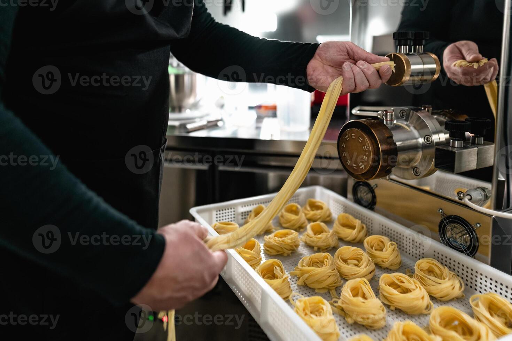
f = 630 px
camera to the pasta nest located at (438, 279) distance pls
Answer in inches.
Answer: Approx. 31 inches.
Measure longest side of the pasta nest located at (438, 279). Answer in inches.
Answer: Approx. 3 inches.
